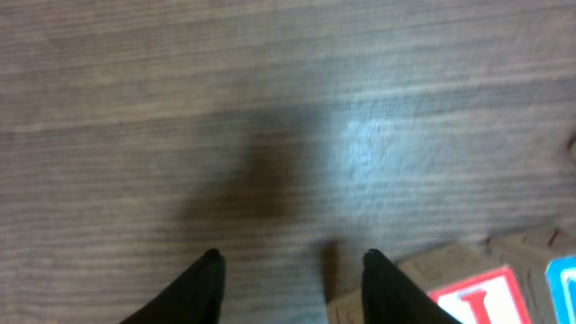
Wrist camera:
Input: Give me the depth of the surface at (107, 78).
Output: 136 millimetres.
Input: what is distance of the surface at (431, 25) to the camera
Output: 128 millimetres.
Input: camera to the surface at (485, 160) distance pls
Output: 127 millimetres.
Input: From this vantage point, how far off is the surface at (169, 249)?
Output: 134 millimetres.
